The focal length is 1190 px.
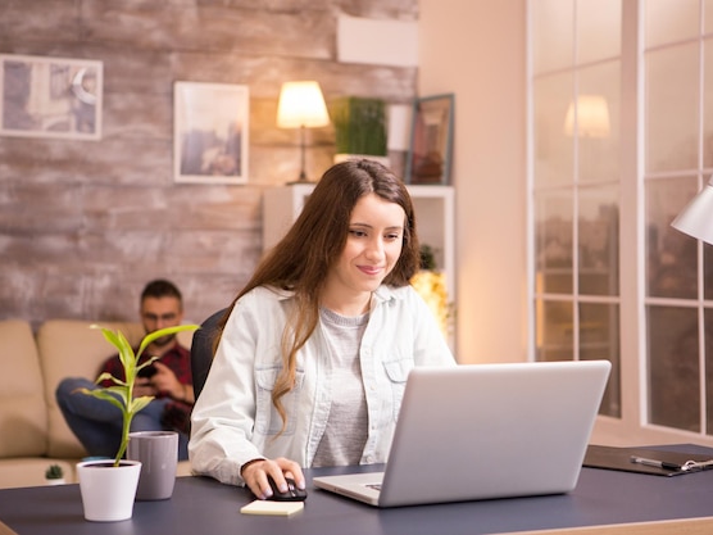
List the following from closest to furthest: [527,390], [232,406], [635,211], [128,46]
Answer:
[527,390], [232,406], [635,211], [128,46]

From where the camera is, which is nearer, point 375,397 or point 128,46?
point 375,397

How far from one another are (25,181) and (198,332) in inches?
112

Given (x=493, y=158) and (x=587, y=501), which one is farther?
(x=493, y=158)

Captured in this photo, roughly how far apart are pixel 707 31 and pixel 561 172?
0.99m

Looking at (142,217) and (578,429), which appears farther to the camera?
(142,217)

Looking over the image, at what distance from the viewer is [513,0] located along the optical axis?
5146 mm

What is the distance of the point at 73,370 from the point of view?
4816 mm

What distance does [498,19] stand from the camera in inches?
207

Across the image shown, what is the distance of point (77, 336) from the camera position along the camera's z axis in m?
4.89

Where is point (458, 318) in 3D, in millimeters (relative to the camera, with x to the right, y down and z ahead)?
(479, 241, 5593)

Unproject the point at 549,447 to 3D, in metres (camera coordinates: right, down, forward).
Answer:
(0.31, 0.29, 1.91)

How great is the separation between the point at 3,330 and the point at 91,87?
1.12 m

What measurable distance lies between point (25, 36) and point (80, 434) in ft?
5.70

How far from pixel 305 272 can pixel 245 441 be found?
426 millimetres

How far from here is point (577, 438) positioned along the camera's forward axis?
1.94 metres

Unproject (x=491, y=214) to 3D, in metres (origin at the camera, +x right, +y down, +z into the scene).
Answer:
(0.60, -0.23, 5.32)

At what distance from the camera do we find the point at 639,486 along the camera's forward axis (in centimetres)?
200

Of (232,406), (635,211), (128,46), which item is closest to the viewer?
(232,406)

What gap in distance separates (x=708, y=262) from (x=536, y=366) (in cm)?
246

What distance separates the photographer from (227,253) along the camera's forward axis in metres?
5.44

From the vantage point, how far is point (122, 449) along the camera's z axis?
1.81 metres

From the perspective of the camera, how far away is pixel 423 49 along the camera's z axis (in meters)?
5.79
